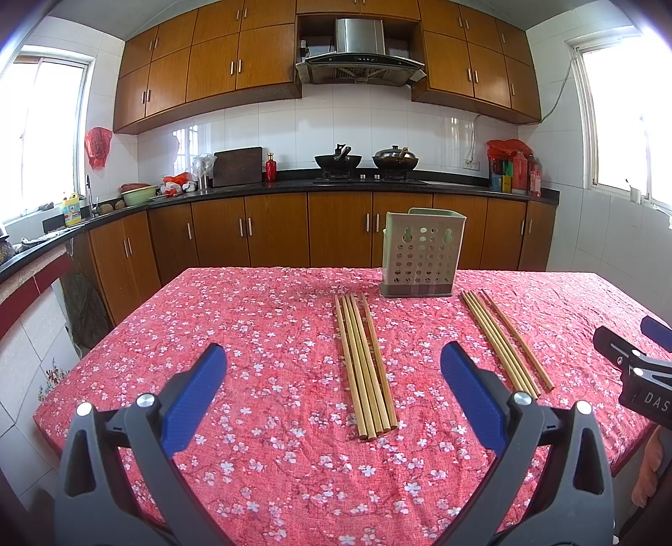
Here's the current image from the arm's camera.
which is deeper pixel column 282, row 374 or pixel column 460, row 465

Pixel column 282, row 374.

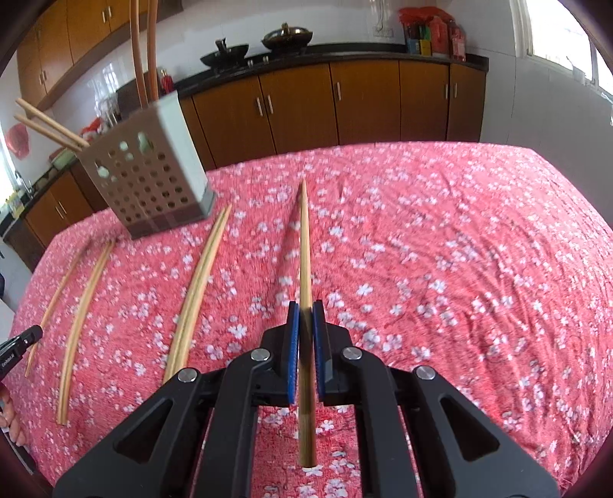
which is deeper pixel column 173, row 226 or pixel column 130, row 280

Pixel column 173, row 226.

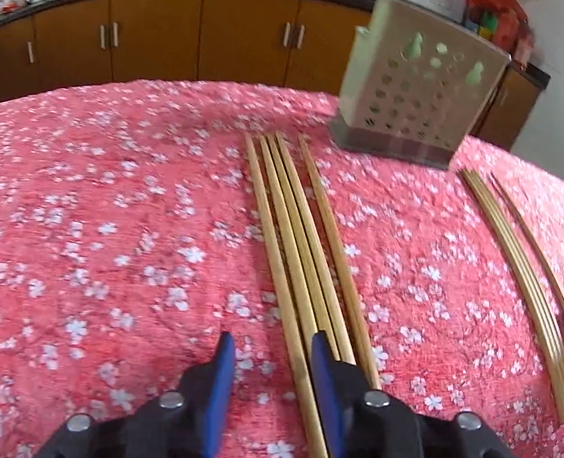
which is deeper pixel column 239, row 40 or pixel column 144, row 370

Pixel column 239, row 40.

